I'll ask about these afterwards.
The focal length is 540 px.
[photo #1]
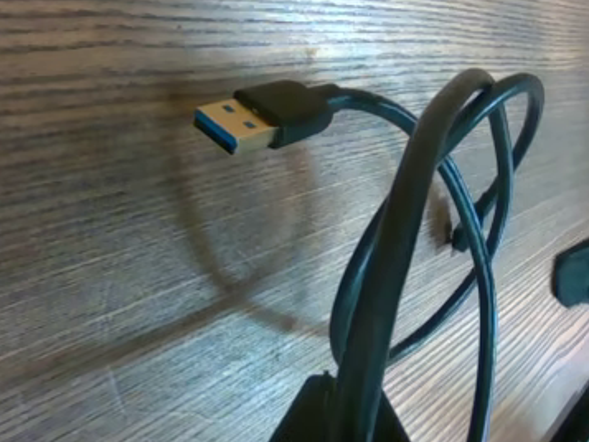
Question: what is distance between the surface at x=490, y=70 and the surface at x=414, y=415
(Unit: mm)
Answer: About 172 mm

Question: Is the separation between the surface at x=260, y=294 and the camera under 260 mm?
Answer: Yes

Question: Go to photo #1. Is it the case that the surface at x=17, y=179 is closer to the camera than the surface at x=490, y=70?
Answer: Yes

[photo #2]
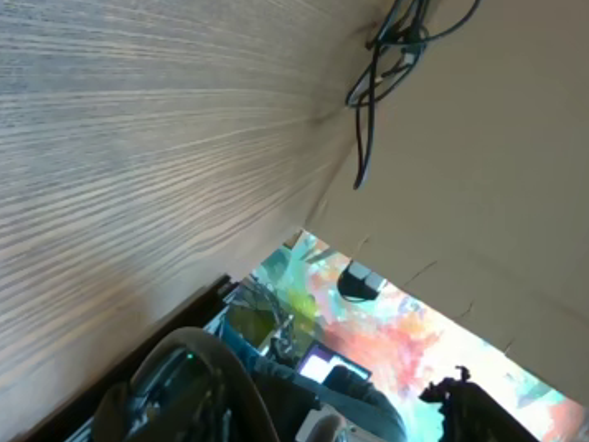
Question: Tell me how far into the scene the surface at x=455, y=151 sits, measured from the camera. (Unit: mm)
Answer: About 866 mm

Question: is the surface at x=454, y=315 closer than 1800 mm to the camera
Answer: Yes

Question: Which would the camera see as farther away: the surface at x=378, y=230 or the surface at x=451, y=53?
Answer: The surface at x=378, y=230

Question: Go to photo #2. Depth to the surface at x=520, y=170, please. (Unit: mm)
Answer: About 842 mm

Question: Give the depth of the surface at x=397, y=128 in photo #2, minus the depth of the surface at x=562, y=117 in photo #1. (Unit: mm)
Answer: 565 mm

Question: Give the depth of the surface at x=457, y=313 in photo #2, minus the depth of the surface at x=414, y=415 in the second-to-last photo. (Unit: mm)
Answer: 692 mm

